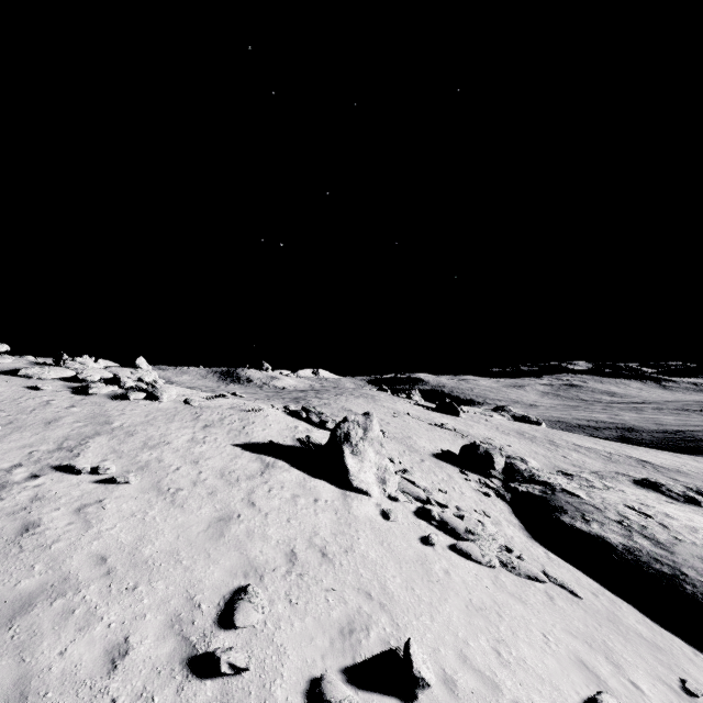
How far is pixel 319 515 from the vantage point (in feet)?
37.7

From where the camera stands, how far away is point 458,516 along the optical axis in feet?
48.4

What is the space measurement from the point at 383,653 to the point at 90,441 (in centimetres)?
1147

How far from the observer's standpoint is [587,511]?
717 inches

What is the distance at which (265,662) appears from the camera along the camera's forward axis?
612cm

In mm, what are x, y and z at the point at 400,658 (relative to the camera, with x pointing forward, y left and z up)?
(7023, -977, -6135)

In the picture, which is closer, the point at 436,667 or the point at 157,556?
the point at 436,667

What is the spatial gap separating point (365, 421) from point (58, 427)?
11851mm

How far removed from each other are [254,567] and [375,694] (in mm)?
3596

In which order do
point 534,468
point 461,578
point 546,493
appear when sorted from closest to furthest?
point 461,578 < point 546,493 < point 534,468

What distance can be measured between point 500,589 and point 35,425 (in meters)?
16.5

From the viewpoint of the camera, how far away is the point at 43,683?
197 inches

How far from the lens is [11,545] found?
7305 millimetres

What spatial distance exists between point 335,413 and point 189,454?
20330 millimetres

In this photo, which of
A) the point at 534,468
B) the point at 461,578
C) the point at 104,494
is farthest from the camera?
the point at 534,468

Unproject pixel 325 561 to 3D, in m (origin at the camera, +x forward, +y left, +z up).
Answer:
(9.38, 0.69, -5.61)

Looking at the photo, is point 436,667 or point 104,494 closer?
point 436,667

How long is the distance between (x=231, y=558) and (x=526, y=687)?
22.7 feet

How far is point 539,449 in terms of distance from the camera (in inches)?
1646

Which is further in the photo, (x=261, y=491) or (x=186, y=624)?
(x=261, y=491)

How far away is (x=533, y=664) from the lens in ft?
26.4

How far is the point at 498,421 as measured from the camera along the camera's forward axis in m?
65.2

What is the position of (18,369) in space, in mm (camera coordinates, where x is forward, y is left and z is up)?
(16438, 15590, -848)
